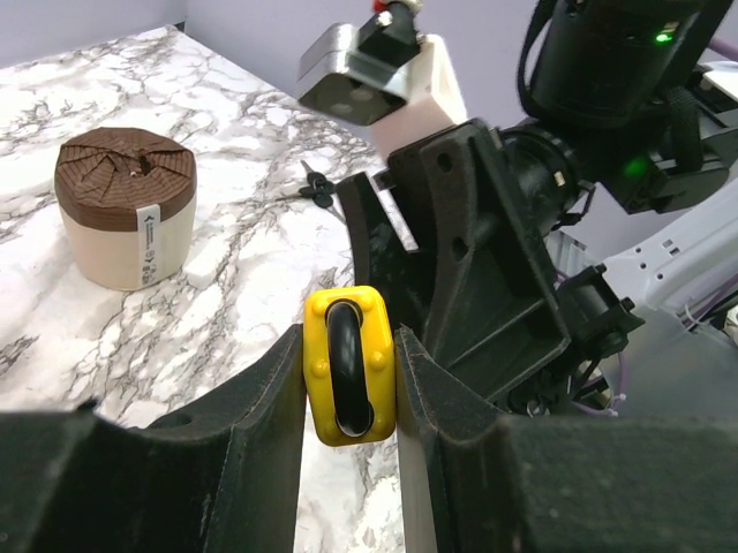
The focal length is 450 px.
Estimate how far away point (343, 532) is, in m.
0.372
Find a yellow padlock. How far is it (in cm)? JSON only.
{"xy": [349, 365], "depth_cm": 11.5}
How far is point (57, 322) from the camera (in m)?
0.396
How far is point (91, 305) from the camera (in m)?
0.417
